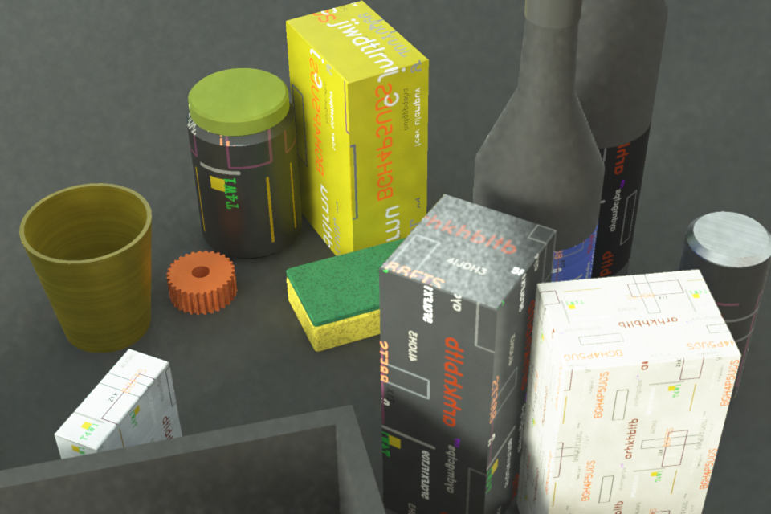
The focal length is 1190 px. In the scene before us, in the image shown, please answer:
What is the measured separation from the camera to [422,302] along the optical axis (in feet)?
2.014

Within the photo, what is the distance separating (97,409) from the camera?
2.304ft

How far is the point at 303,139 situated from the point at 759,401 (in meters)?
0.381

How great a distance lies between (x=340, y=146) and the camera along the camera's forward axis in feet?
2.772

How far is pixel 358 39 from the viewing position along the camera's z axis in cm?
84.1

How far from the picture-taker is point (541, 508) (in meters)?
0.665

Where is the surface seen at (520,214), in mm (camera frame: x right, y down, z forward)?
(77, -24, 680)

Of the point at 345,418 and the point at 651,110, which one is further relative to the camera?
the point at 651,110

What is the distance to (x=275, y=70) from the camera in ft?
3.758

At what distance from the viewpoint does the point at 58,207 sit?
2.761 ft

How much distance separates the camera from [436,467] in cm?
68.9

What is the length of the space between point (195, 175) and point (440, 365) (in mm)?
336

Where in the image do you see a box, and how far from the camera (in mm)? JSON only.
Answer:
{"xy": [625, 396], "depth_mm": 594}

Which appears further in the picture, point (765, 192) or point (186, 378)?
point (765, 192)

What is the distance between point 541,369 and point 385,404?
0.321 feet

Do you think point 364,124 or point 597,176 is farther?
point 364,124

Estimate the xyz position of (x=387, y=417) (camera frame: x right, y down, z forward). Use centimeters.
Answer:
(0.1, 9.2, 68.5)

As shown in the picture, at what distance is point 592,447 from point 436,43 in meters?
0.646
